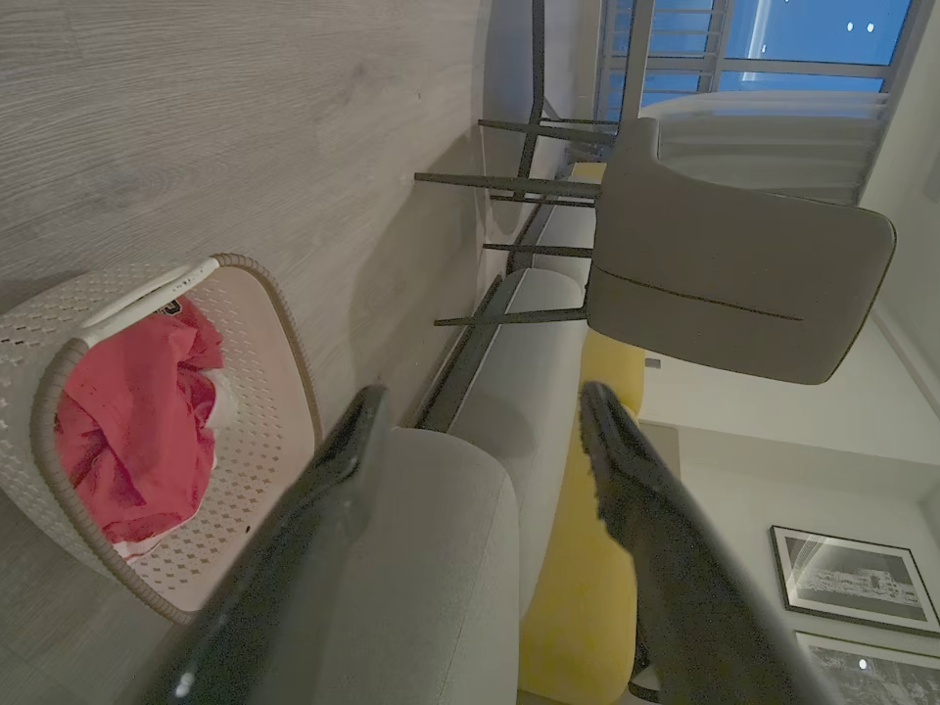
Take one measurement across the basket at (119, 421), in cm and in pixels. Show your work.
Real size ≈ 24.7 cm
Edge pixels: (41, 528), (242, 257)
Apparent size = sqrt((242 - 41)^2 + (528 - 257)^2) = 337 px
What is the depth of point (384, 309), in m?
0.99
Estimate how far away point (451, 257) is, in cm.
134.1
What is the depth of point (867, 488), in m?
2.45
